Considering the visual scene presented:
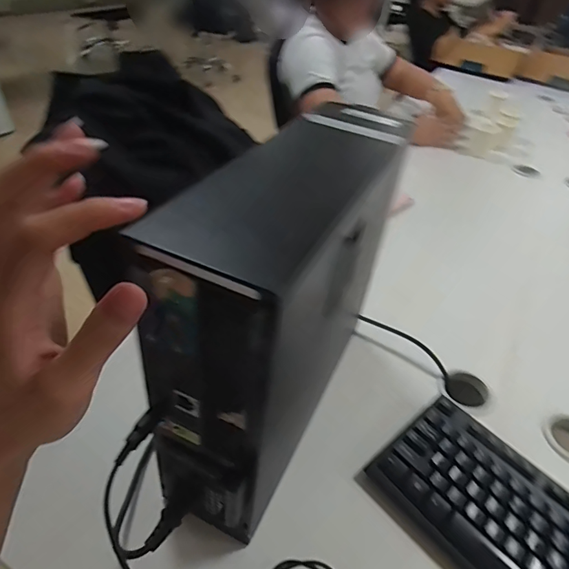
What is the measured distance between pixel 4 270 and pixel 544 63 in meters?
2.402

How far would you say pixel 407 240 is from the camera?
851 millimetres

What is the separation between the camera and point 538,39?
2.062 m

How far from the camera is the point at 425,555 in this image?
0.388m

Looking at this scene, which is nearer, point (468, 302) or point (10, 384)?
point (10, 384)

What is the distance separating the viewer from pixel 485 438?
1.497 feet

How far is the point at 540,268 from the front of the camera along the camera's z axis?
33.62 inches

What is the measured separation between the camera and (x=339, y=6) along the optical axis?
3.827ft

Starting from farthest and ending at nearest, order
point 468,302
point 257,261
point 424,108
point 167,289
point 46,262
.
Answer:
point 424,108 > point 468,302 > point 257,261 > point 167,289 > point 46,262

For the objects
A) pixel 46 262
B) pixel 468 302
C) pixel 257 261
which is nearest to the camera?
pixel 46 262

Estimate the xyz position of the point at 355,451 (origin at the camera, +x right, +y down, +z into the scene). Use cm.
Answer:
(7.5, 17.5, 45.5)

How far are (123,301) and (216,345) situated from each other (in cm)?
6.8

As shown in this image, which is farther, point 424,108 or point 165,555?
point 424,108

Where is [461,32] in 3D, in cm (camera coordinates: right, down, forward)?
(81.6, -116.0, 199.4)

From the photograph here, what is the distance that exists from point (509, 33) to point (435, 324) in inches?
87.64

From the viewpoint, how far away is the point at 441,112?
1192 millimetres

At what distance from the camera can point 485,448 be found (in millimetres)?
444

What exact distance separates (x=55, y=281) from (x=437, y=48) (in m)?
2.281

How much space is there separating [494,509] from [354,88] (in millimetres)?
1142

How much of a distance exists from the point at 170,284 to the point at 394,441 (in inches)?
13.26

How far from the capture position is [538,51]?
197.3cm

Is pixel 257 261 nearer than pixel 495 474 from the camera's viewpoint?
Yes

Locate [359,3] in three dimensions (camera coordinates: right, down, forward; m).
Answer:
(0.201, -0.756, 1.167)
